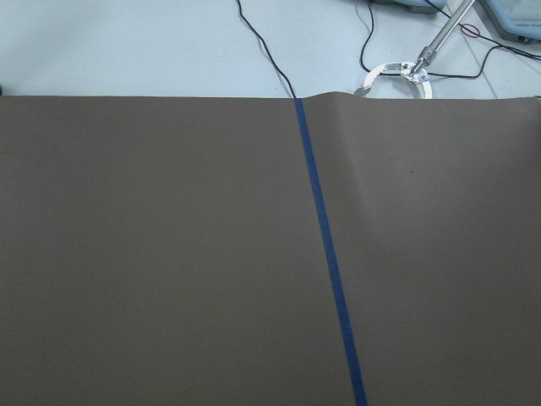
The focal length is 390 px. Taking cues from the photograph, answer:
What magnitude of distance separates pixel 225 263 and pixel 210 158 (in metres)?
0.126

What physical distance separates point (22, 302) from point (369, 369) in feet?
1.017

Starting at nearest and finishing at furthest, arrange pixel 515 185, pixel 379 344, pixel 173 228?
pixel 379 344 < pixel 173 228 < pixel 515 185

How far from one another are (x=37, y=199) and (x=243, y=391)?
272mm

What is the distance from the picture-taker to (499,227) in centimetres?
44.0

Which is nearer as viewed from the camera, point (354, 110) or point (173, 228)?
point (173, 228)

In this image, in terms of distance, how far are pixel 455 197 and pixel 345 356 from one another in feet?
0.751

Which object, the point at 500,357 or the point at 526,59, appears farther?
the point at 526,59

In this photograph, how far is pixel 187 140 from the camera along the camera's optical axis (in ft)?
1.471

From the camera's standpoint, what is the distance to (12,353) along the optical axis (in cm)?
32.1

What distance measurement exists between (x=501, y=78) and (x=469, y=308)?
54.4cm

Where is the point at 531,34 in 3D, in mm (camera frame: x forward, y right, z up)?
(772, 515, 338)

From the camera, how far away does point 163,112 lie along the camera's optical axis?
1.525ft

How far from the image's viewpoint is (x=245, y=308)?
362mm

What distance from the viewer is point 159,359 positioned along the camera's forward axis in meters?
0.332

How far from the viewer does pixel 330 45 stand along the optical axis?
0.726m

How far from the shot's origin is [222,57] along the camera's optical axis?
67.5 cm

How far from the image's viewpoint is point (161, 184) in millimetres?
416

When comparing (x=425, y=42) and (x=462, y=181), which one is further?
(x=425, y=42)

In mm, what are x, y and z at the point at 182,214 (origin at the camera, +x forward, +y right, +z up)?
(402, -91, -9)

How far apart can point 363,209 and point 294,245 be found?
0.091 meters

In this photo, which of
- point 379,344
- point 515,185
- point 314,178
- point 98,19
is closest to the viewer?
point 379,344

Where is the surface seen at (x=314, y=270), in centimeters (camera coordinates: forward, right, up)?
(38.8, 4.3, -6.4)
